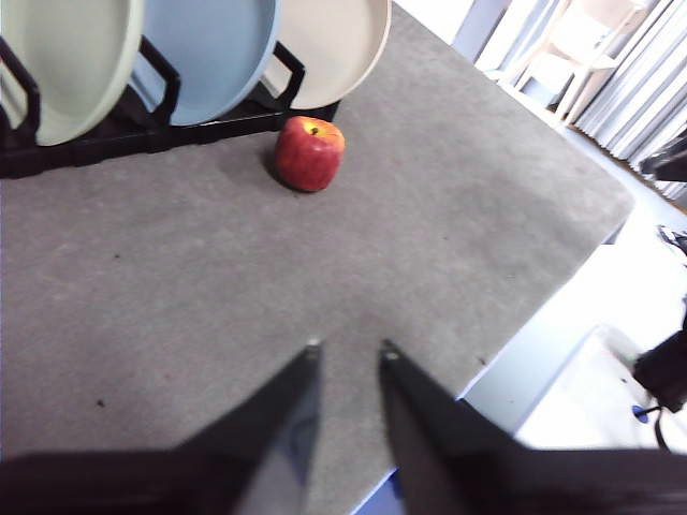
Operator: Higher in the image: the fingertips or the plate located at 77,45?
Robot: The plate located at 77,45
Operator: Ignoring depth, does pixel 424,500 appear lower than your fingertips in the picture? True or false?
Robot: True
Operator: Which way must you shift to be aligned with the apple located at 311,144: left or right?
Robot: Left
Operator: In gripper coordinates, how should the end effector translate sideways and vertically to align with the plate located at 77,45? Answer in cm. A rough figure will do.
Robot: Left: 23 cm, up: 10 cm
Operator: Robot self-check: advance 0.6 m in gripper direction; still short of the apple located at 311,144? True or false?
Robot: False
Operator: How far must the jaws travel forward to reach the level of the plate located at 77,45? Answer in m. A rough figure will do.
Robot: 0.33 m
